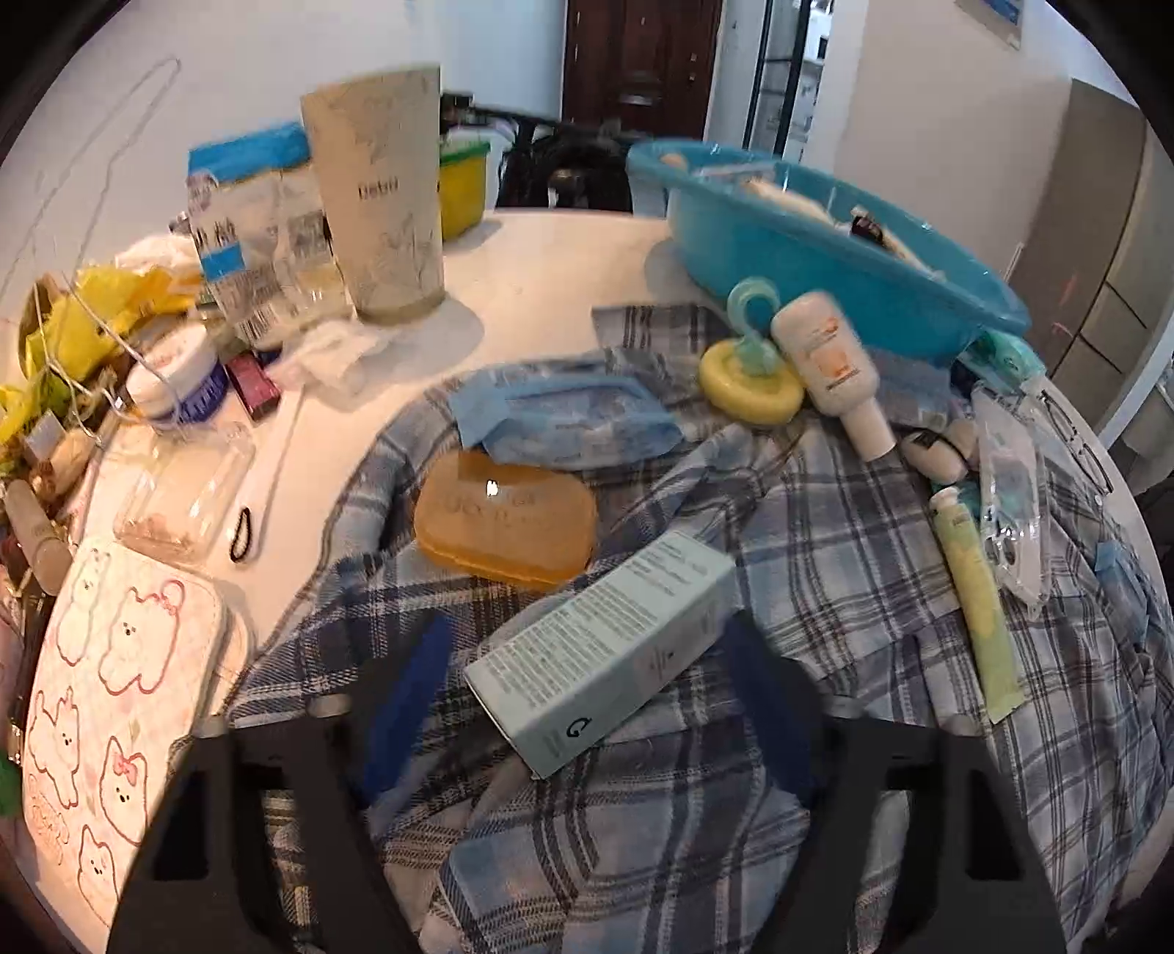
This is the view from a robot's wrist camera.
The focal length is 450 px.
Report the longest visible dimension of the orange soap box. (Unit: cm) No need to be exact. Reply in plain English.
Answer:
It's 6 cm long.
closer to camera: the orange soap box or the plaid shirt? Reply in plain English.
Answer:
Going with the plaid shirt.
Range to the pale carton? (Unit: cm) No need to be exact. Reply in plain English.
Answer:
Looks like 10 cm.
